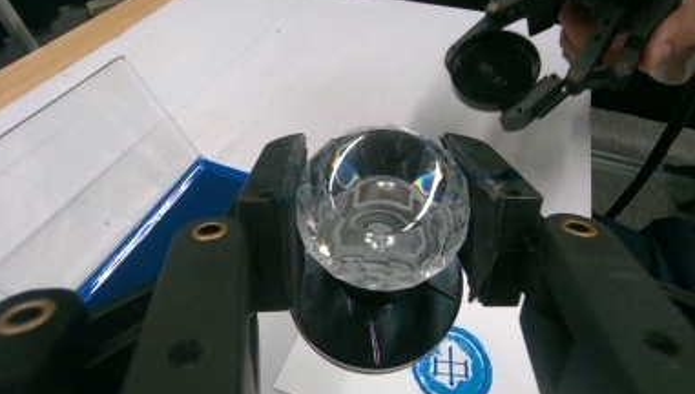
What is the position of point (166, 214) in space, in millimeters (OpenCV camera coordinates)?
(-118, 11, 259)

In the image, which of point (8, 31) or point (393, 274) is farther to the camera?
point (8, 31)

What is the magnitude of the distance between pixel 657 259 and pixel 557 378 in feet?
1.125

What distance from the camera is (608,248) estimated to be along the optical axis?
69mm

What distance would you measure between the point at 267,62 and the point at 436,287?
1.150ft

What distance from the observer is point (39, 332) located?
2.16 inches

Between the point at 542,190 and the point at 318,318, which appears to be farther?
the point at 542,190

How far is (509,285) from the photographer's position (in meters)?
0.087

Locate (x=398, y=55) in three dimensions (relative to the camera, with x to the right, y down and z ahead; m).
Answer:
(0.053, -0.147, 0.409)

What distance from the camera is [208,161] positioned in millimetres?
289

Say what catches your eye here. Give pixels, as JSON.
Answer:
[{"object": "stamp", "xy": [382, 205]}]

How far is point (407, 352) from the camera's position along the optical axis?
0.105 m

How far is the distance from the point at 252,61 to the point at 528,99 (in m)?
0.282

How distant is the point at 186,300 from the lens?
6.0 centimetres

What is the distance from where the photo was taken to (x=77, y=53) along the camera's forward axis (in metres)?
0.440

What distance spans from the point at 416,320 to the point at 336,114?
0.871 feet

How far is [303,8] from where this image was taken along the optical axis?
478 mm

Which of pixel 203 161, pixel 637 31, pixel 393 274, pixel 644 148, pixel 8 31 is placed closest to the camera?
pixel 393 274
